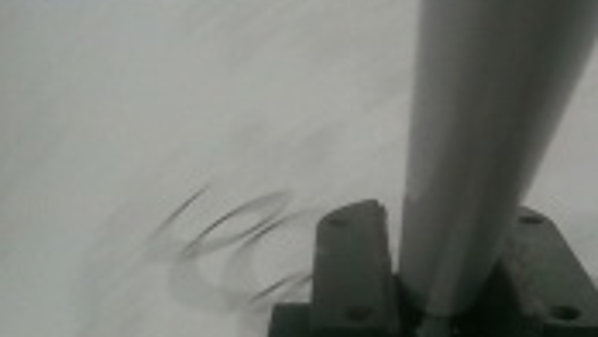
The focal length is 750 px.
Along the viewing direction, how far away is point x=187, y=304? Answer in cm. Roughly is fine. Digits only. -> 16
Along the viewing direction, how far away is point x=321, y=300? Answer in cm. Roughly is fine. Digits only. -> 8
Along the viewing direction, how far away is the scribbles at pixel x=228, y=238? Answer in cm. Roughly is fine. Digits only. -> 16
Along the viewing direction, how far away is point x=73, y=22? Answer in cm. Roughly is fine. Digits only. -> 23
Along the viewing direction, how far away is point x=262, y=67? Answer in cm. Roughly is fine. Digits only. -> 18
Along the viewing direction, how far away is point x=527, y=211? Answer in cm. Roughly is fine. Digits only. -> 12
